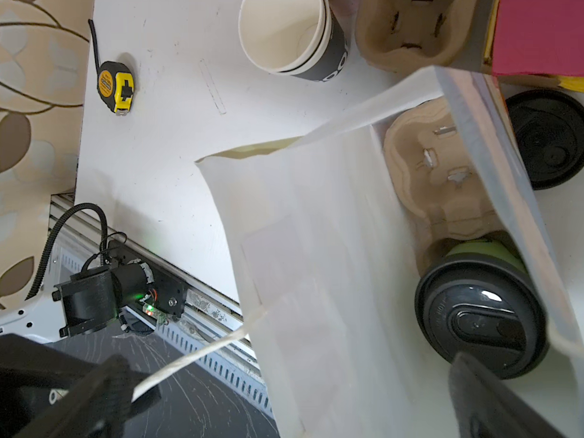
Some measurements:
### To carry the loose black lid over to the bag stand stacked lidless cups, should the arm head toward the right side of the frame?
No

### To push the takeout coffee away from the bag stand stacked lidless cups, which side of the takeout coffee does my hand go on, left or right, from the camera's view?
Left

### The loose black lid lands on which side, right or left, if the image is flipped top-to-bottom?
Right

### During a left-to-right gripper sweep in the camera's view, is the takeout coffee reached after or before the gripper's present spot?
After

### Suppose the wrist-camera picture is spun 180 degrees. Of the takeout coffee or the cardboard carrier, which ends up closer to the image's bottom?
The cardboard carrier

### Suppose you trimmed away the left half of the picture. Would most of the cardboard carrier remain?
Yes

